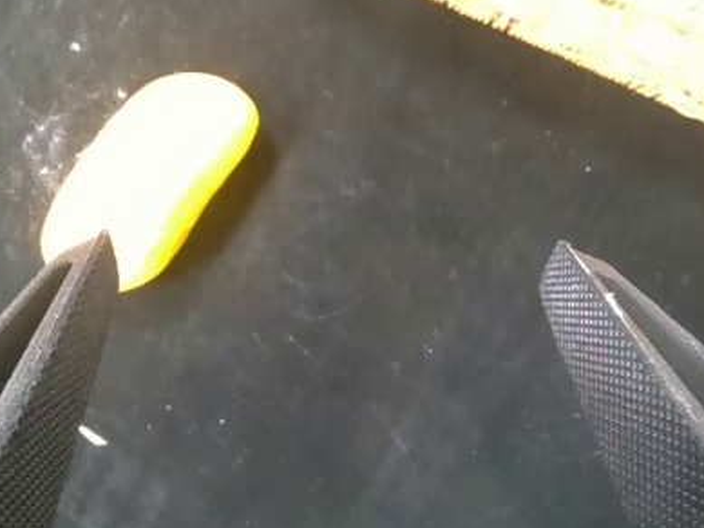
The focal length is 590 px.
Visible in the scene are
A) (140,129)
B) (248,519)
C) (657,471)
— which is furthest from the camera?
(248,519)

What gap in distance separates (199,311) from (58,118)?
5.19 inches

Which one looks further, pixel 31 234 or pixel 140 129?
pixel 31 234

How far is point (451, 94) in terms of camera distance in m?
0.279

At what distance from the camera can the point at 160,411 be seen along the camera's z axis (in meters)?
0.288

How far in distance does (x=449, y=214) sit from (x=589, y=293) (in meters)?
0.163

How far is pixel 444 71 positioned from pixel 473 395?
149 mm

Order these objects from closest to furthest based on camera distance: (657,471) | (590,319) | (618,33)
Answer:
(657,471) < (590,319) < (618,33)

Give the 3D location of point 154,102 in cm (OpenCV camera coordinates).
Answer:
(-9.0, -7.3, 26.1)

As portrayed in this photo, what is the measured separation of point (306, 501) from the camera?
0.277 metres

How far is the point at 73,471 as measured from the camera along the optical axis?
0.293 meters

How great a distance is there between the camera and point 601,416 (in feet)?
0.354

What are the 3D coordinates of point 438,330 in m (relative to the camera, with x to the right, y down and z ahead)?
(0.039, 0.030, 0.274)

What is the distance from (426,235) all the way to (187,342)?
12.8 centimetres

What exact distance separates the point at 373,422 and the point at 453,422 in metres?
0.036

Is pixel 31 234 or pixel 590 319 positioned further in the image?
pixel 31 234

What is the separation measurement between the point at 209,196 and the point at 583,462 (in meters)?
0.204

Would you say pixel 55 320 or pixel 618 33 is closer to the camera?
pixel 55 320

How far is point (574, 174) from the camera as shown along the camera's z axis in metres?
0.271

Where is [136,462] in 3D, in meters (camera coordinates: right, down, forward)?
(-0.111, 0.102, 0.289)

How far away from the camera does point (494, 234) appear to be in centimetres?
27.4

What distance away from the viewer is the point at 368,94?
0.931 feet

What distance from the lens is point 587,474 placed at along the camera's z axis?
26.4 cm
